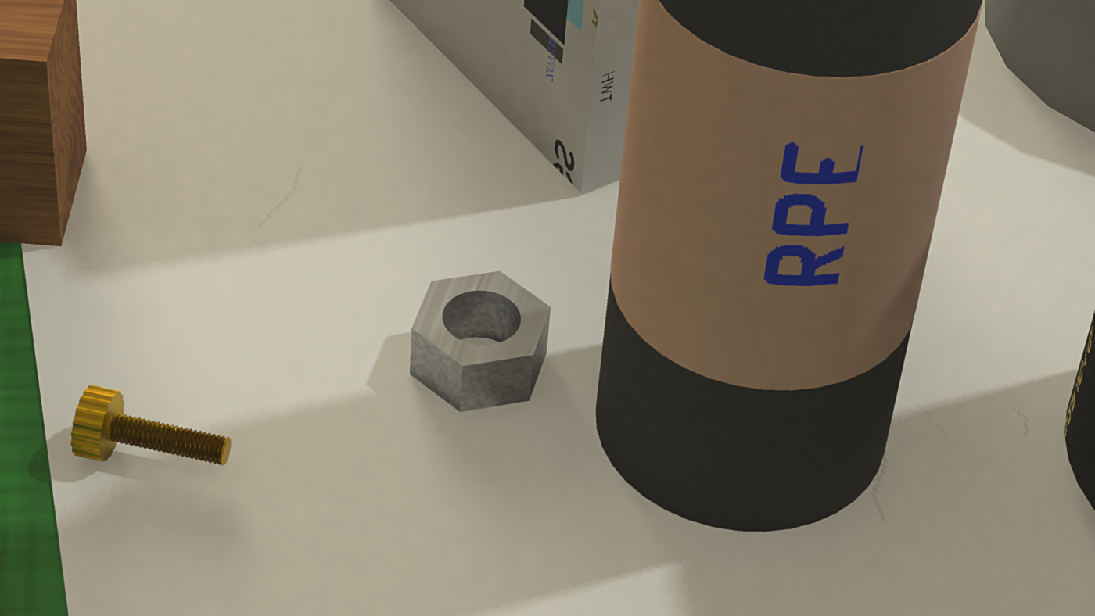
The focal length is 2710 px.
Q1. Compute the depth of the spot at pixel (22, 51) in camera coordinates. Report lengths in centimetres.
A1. ~55.0 centimeters

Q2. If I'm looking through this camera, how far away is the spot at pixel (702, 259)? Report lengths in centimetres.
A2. ~49.1 centimeters

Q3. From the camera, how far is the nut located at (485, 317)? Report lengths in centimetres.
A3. ~56.7 centimeters

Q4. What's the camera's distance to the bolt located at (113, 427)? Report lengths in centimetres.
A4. ~53.3 centimeters

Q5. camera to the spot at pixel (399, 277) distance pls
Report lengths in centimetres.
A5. ~58.2 centimeters

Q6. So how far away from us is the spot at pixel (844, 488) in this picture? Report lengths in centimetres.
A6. ~53.6 centimeters

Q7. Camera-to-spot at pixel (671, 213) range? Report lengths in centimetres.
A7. ~49.0 centimeters

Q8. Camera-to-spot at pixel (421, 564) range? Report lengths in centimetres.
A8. ~52.4 centimeters

